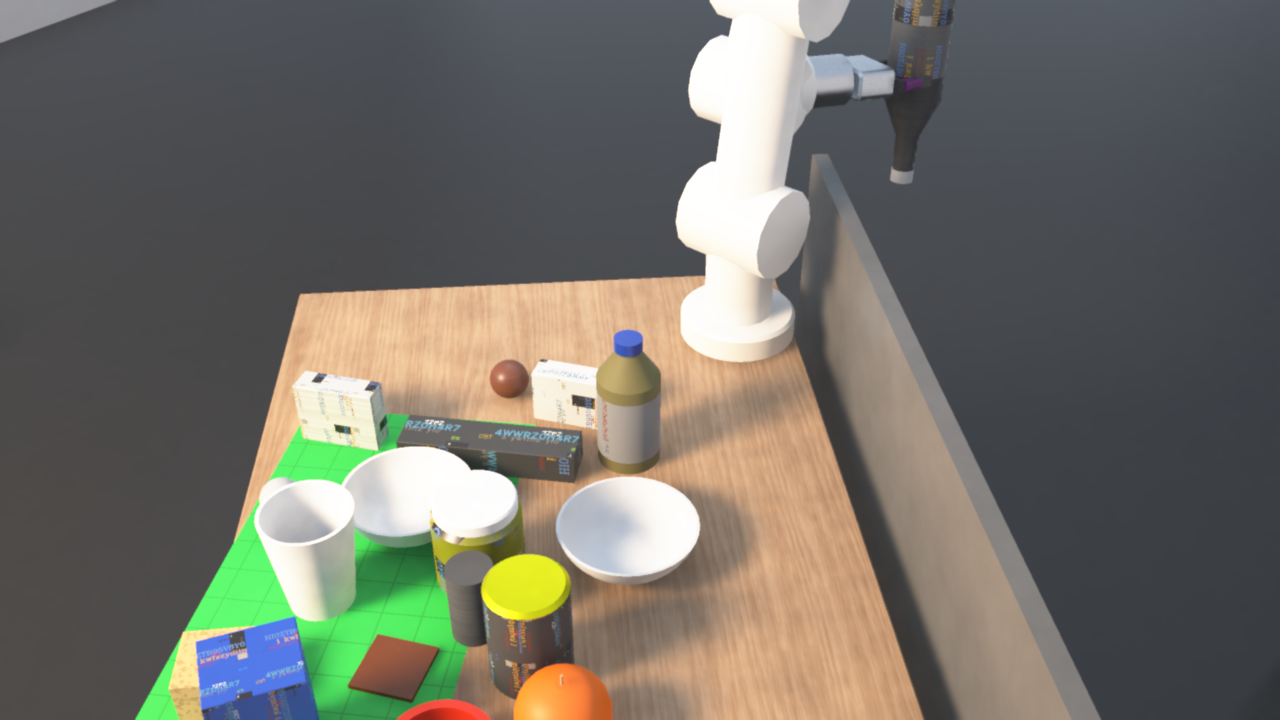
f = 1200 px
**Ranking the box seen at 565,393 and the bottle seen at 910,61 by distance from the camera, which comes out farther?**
The bottle.

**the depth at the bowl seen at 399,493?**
About 4.1 feet.

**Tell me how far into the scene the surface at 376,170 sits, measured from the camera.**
About 11.6 feet.

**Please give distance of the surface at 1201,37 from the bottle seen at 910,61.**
About 11.2 feet.

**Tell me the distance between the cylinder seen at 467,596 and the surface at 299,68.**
About 11.4 feet.

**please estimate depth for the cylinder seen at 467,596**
About 3.4 feet.

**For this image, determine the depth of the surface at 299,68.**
About 13.6 feet.

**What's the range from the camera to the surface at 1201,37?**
About 14.4 feet.

